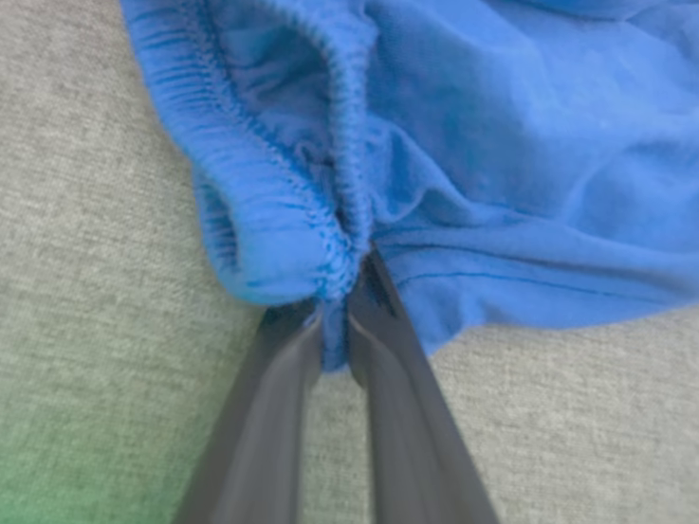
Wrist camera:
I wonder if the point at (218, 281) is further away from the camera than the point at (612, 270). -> Nope.
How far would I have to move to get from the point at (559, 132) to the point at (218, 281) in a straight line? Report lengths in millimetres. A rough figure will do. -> 80 mm.
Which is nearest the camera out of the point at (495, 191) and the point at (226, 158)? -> The point at (226, 158).
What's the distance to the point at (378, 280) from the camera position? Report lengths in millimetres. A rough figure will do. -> 87 mm.
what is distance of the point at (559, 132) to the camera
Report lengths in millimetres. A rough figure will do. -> 103 mm.
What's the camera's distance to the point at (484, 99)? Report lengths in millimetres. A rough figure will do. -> 98 mm.
